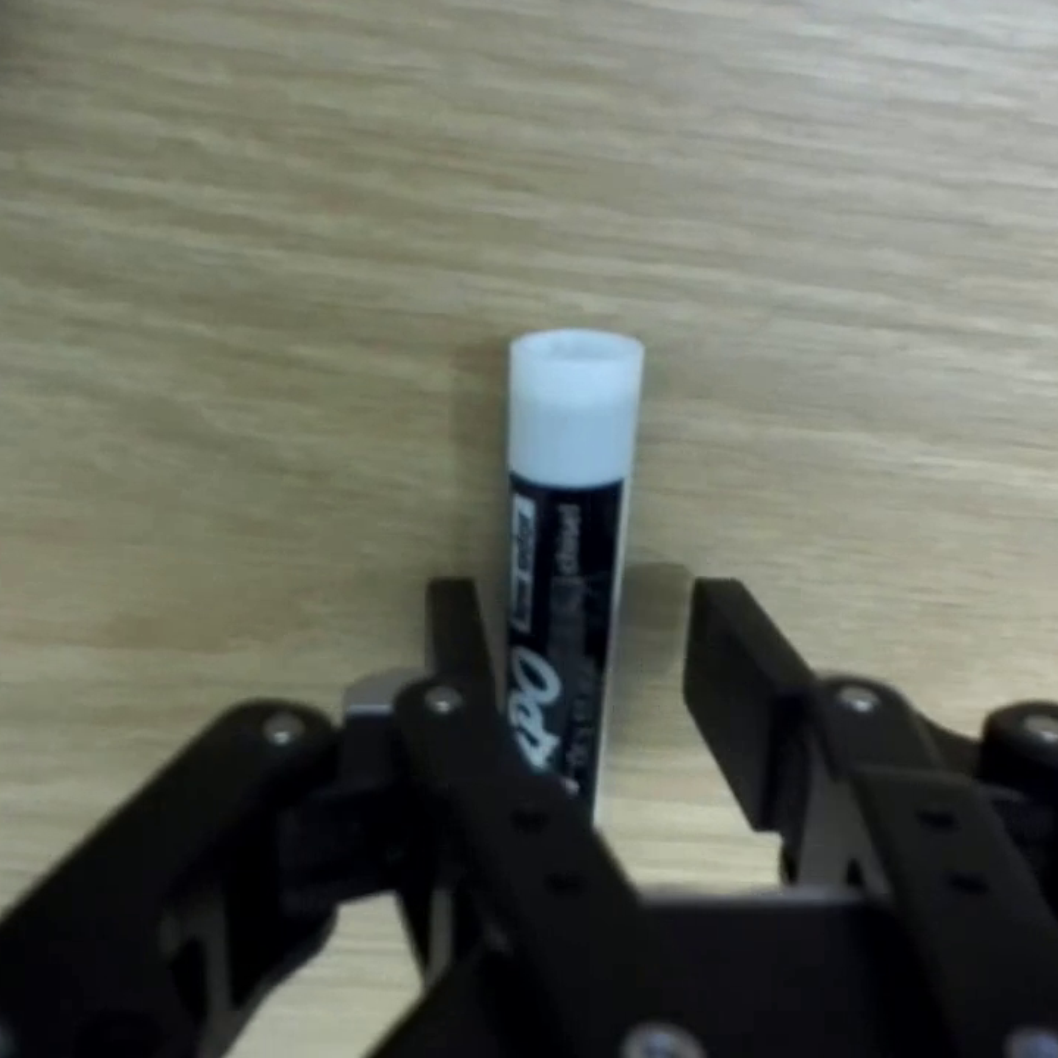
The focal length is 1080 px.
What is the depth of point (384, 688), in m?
0.140
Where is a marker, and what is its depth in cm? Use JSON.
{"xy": [567, 573], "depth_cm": 15.5}
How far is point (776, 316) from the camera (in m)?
0.157
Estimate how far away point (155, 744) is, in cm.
18.2
